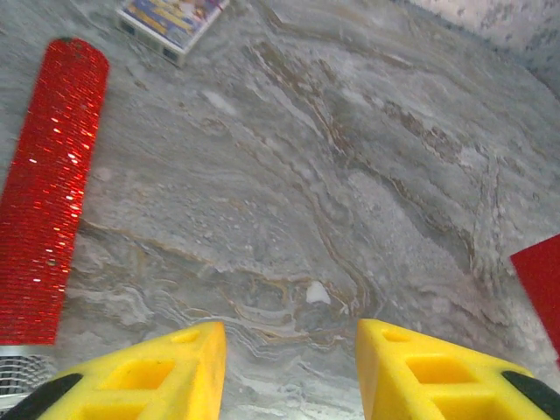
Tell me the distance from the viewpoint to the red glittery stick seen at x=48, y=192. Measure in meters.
0.185 m

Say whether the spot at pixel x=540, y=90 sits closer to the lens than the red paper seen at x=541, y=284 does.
No

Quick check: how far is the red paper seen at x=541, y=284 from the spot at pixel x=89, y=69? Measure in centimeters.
41.2 cm

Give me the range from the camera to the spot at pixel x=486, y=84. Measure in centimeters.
51.1 cm

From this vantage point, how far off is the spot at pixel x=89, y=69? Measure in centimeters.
22.0 cm

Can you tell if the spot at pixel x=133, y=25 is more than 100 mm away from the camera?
Yes

